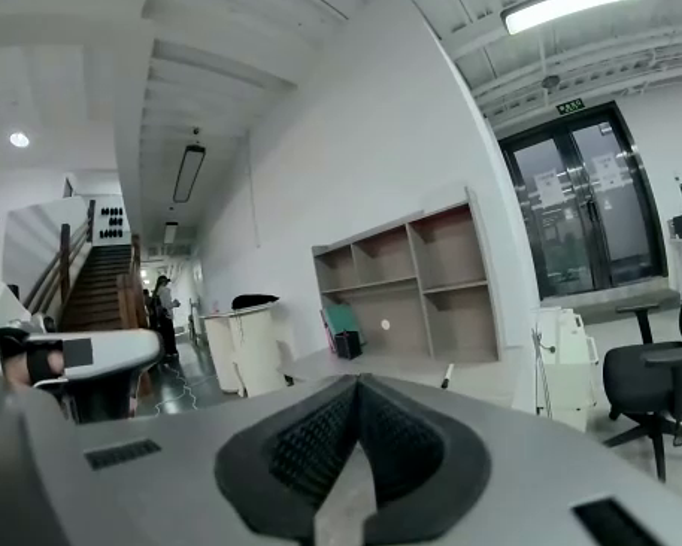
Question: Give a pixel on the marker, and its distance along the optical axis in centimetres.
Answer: (446, 376), 62 cm

